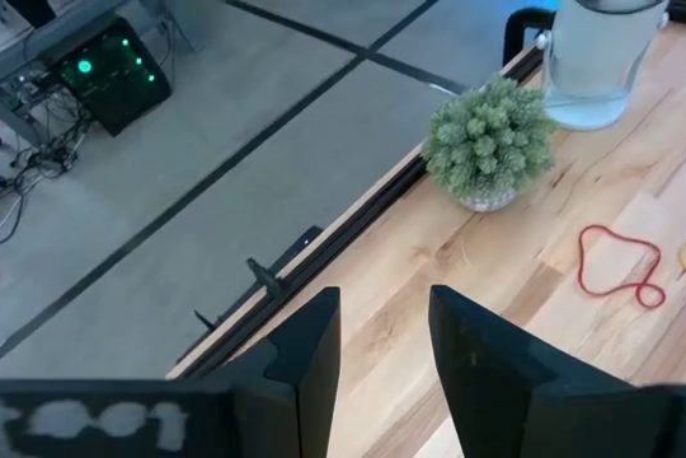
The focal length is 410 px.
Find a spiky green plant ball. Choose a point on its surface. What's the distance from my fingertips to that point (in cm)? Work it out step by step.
Where the fingertips would meet: pixel (388, 305), depth ≈ 11.0 cm
Spiky green plant ball: pixel (484, 148), depth ≈ 41.9 cm
Forward = object depth − fingertip depth = 41.9 − 11.0 = 30.9 cm
Right of the fingertips ≈ 12.6 cm
Down from the fingertips ≈ -10.5 cm
Total distance = √(forward² + right² + down²) = √(30.9² + 12.6² + (-10.5)²) = 35.0 cm
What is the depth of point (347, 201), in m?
1.69
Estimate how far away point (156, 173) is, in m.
2.11
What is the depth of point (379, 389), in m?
0.43
